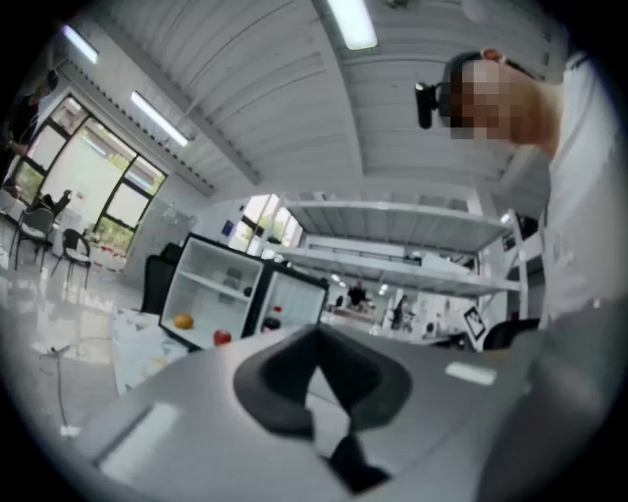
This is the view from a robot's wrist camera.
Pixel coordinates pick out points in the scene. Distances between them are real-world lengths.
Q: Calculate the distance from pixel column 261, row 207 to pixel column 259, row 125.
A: 3.923 m
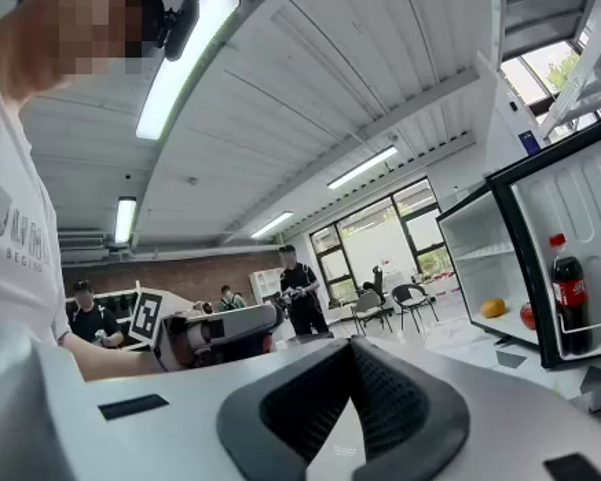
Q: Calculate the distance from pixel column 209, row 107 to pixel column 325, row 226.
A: 3.148 m
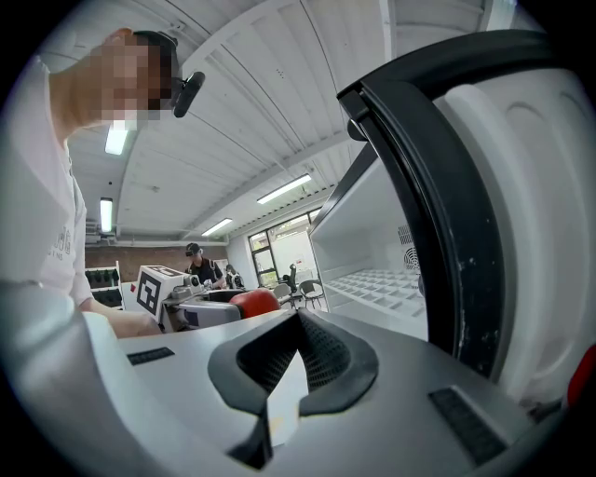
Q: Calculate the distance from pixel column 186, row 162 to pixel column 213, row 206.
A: 1.419 m
